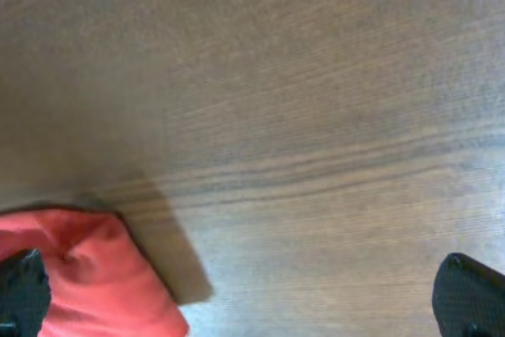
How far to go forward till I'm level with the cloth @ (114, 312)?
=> 0.136 m
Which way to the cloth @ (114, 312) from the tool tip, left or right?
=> left
